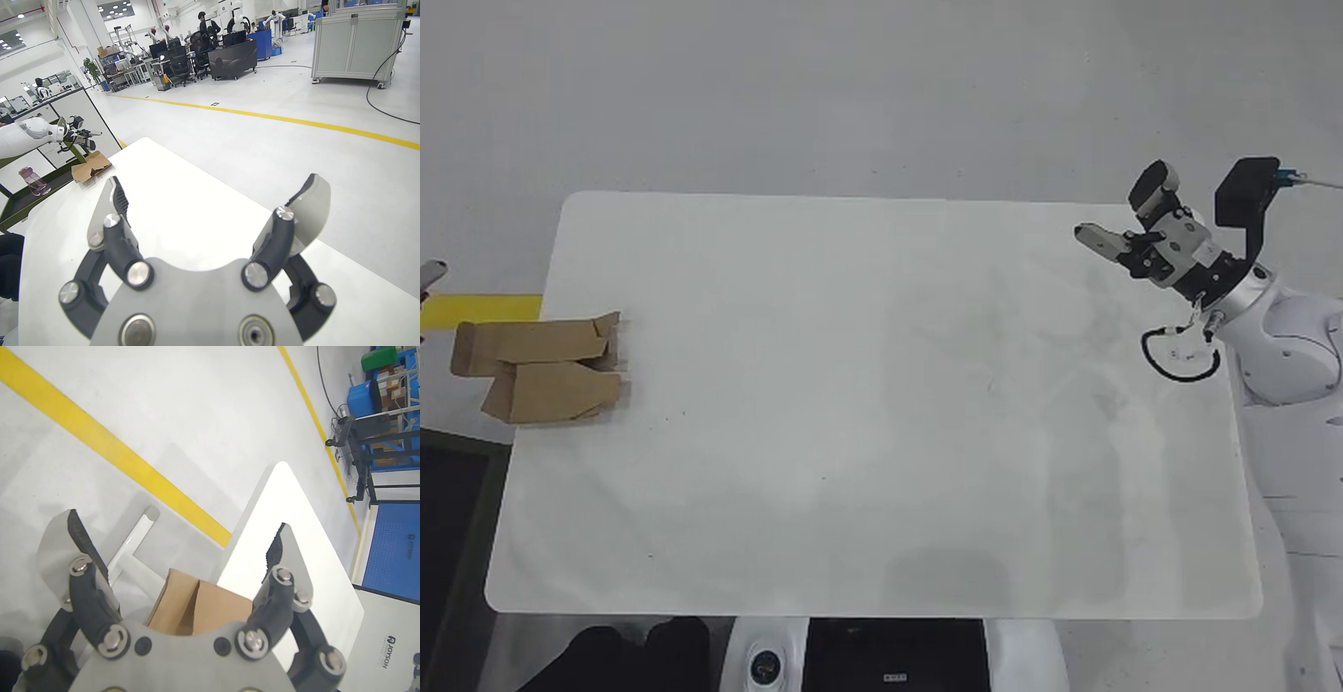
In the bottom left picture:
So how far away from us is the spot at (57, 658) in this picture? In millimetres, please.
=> 57 millimetres.
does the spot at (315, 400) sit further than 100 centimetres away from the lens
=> Yep.
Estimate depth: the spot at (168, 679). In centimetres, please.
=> 4.8 centimetres.
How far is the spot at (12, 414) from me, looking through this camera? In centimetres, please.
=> 45.5 centimetres.
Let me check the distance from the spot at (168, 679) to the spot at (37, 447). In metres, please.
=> 0.768 metres.
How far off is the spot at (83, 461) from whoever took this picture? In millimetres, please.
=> 606 millimetres.
